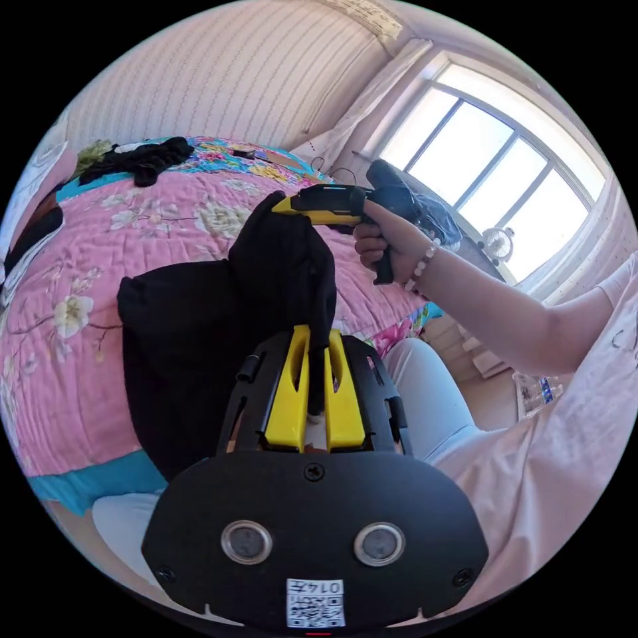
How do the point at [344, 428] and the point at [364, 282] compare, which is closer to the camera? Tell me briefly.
The point at [344, 428].
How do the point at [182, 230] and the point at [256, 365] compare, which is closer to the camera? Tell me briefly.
The point at [256, 365].
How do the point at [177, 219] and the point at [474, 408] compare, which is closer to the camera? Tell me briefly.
The point at [177, 219].
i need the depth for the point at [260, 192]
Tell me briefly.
49.4 centimeters, roughly.
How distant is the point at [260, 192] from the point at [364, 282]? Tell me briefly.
Around 44.5 centimeters, point to point.
